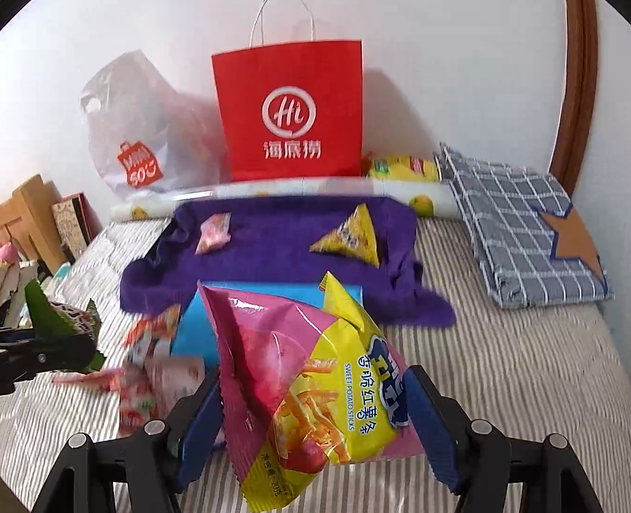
Operator: how far away is the yellow triangular packet at (350, 240) from the camera in this shot
Reply in plain English.
Robot: The z-distance from the camera to the yellow triangular packet at (350, 240) is 33.8 cm.
Operator: Where along the depth axis is the purple cloth at (274, 254), counting from the camera? Reply in plain English.
Robot: The z-distance from the camera to the purple cloth at (274, 254) is 37.7 cm.
Operator: Calculate the distance from the white plastic bag at (143, 126) to the small pink packet at (213, 232). Reply in plain English.
Robot: The distance from the white plastic bag at (143, 126) to the small pink packet at (213, 232) is 23.9 cm.
Operator: Give the depth of the yellow snack bag at (402, 167) relative to the camera. Reply in plain English.
Robot: The yellow snack bag at (402, 167) has a depth from the camera of 49.4 cm.
Operator: Please report the distance between the lens and the point at (151, 398). Reply in plain English.
Robot: The camera sees the point at (151, 398) at a depth of 18.9 cm.
Operator: How far away does the small pink packet at (213, 232) sit from the point where this was shot? Reply in plain English.
Robot: The z-distance from the camera to the small pink packet at (213, 232) is 38.5 cm.
